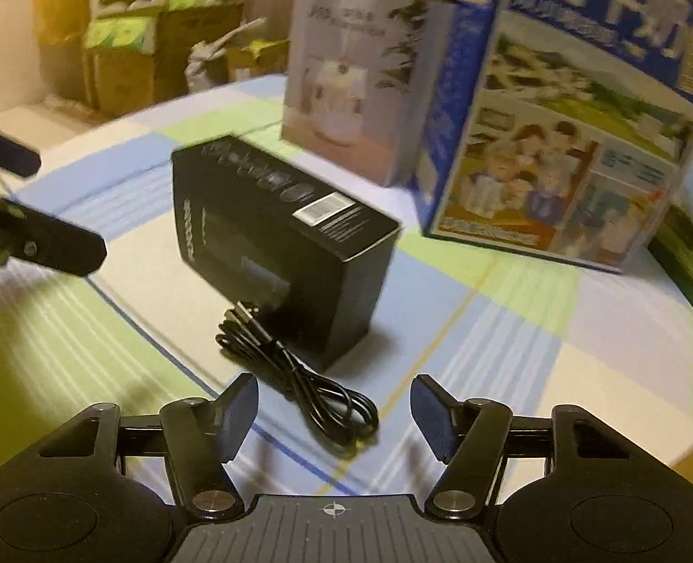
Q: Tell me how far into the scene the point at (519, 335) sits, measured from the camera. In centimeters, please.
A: 25.6
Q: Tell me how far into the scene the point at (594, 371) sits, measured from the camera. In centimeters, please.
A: 24.3
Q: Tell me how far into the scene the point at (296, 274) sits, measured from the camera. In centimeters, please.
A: 18.3
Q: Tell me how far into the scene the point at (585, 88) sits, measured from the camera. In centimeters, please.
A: 23.1
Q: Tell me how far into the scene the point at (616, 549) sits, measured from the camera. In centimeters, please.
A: 4.0
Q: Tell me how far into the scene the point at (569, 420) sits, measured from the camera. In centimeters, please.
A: 7.9
